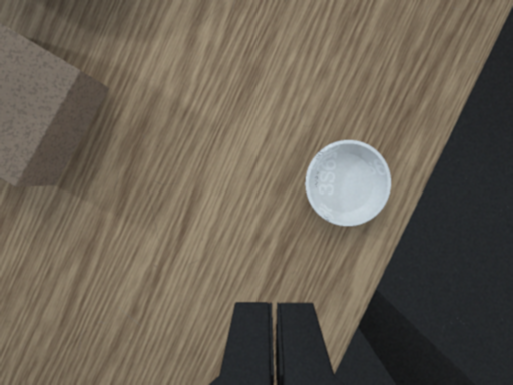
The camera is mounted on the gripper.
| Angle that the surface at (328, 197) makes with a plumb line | 90 degrees |
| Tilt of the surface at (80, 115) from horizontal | 90 degrees |
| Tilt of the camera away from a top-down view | 2 degrees |
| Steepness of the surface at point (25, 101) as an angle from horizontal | 0 degrees |
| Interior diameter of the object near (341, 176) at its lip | 2.1 inches |
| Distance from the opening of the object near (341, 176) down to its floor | 0.5 inches |
